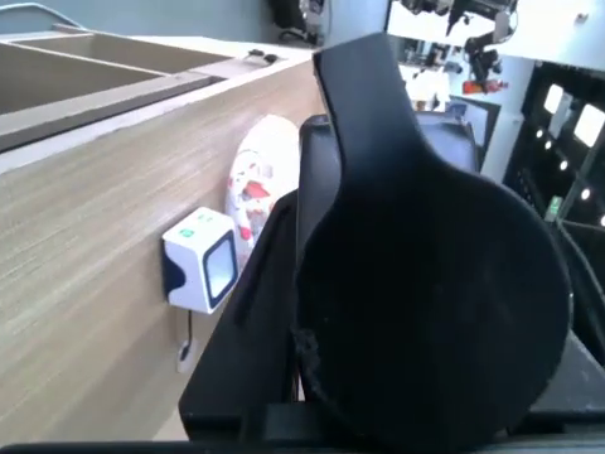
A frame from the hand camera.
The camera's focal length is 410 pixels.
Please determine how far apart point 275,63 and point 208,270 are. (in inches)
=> 18.5
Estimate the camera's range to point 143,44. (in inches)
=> 41.7
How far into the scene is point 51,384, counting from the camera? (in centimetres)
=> 42.3
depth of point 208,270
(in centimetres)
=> 55.1
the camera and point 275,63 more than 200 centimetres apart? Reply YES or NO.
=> NO.
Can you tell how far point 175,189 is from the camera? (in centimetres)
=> 54.2
